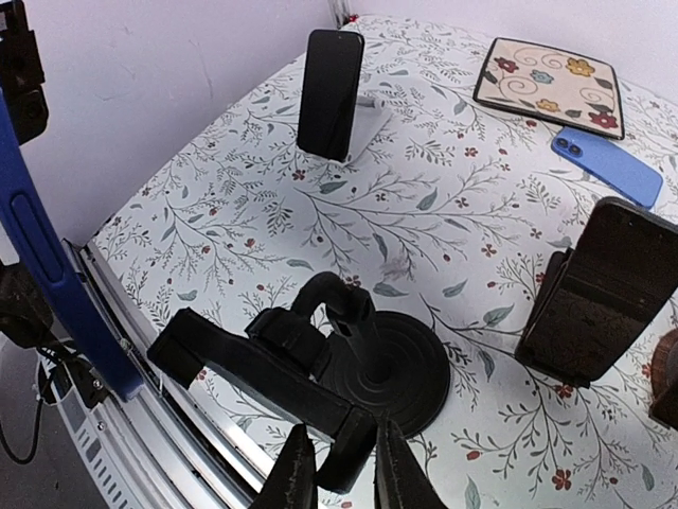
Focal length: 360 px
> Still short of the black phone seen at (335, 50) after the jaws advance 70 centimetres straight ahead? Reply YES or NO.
NO
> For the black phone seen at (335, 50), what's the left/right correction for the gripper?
Left 0.6 centimetres
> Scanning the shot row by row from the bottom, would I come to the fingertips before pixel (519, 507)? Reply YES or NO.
NO
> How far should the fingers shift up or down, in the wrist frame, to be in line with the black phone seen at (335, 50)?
Up 13.6 centimetres
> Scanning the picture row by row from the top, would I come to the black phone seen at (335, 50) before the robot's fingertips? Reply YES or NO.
YES
